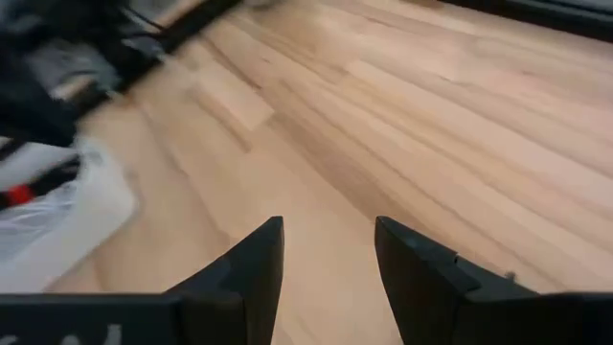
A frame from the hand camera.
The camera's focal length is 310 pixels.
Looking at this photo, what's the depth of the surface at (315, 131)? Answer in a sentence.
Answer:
The surface at (315, 131) sits 35.6 cm from the camera.
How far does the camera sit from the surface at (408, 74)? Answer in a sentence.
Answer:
The distance from the camera to the surface at (408, 74) is 36.7 cm.
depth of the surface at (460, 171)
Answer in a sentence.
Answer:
The camera is separated from the surface at (460, 171) by 27.9 cm.
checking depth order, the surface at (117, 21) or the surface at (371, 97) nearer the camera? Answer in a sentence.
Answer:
Between the surface at (117, 21) and the surface at (371, 97), the one closer to the camera is the surface at (371, 97).
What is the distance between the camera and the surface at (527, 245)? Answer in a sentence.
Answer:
The surface at (527, 245) is at a depth of 23.0 cm.
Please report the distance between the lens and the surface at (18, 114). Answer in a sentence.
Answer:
Seen from the camera, the surface at (18, 114) lies at a depth of 20.2 cm.
